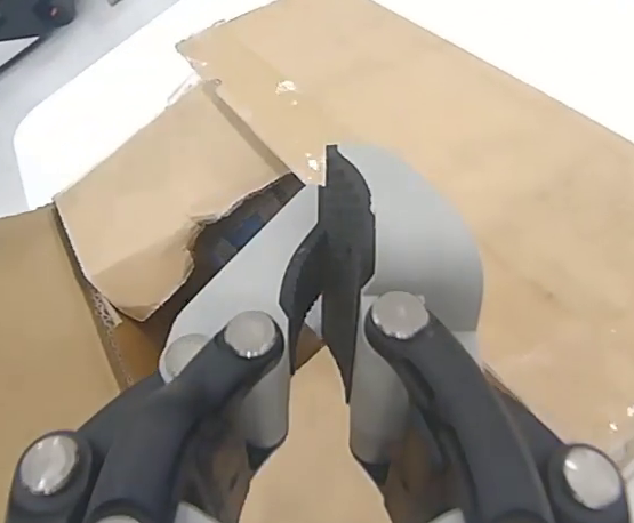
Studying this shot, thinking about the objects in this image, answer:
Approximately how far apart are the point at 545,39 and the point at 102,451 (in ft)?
1.66

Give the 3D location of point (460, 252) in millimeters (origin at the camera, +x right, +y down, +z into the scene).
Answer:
(24, -2, 94)

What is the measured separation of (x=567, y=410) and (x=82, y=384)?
0.21m

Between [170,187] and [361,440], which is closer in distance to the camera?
[361,440]

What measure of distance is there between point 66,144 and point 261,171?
1.538 feet

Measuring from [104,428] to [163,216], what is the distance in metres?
0.24

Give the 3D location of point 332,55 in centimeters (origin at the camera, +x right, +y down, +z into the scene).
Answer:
(0.8, -11.7, 29.9)

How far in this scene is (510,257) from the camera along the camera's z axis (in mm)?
208

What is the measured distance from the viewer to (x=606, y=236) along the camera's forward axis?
202 mm

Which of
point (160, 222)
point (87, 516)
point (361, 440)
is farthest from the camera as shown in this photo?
point (160, 222)

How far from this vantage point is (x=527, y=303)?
19.7 cm

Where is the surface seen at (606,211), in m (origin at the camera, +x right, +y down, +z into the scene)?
(0.112, -0.019, 0.207)

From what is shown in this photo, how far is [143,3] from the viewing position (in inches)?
75.31

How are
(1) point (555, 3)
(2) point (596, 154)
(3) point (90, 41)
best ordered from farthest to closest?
1. (3) point (90, 41)
2. (1) point (555, 3)
3. (2) point (596, 154)

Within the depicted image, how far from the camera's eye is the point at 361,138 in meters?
0.25

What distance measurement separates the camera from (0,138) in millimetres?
1837

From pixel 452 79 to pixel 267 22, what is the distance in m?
0.13

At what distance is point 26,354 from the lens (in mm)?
282

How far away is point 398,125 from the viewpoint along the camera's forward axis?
25.9 centimetres

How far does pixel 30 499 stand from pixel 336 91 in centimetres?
24.6

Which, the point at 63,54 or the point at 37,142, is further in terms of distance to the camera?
the point at 63,54

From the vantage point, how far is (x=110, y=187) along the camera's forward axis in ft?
1.12

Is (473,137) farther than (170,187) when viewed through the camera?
No
